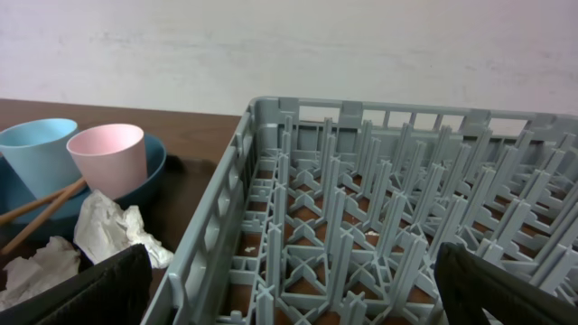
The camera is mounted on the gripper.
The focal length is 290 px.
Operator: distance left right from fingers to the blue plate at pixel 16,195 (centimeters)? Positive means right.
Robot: -32.9
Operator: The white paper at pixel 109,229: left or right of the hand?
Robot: left
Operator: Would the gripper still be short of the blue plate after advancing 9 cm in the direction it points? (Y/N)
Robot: Y
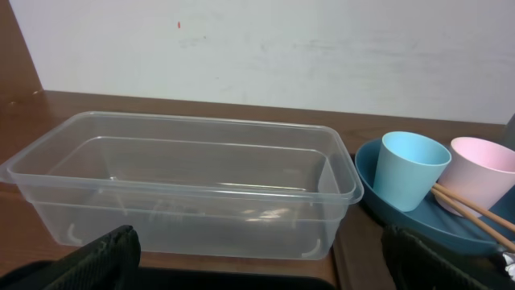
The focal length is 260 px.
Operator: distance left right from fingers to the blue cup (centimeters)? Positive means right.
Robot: 17.4
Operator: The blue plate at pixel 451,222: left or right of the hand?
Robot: right
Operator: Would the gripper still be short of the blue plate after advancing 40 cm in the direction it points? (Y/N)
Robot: N
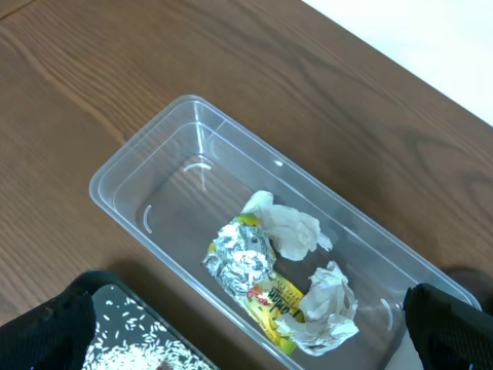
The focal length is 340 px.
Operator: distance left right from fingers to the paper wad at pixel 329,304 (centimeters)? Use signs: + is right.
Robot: 7.8
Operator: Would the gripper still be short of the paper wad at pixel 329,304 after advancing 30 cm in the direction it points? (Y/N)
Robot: N
